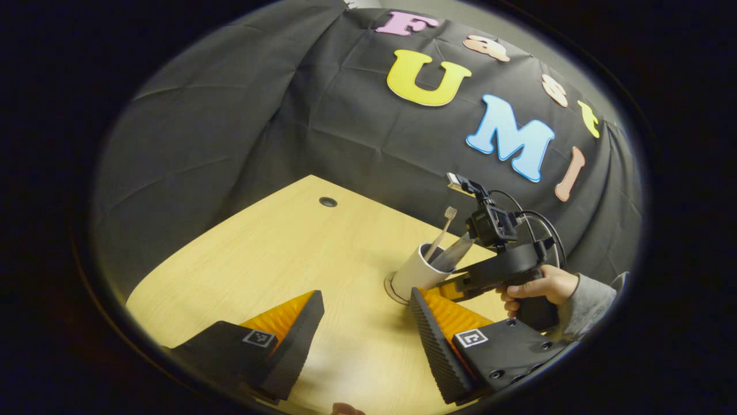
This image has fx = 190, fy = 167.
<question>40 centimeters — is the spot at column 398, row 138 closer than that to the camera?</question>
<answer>No</answer>
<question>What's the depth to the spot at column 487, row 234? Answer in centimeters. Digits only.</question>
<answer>22.6</answer>
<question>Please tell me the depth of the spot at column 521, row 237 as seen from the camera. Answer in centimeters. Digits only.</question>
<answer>76.5</answer>
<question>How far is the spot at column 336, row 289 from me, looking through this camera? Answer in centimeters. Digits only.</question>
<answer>31.9</answer>
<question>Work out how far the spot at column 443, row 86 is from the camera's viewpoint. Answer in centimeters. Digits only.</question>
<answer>62.8</answer>
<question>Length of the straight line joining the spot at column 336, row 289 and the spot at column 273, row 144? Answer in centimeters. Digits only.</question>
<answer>91.7</answer>
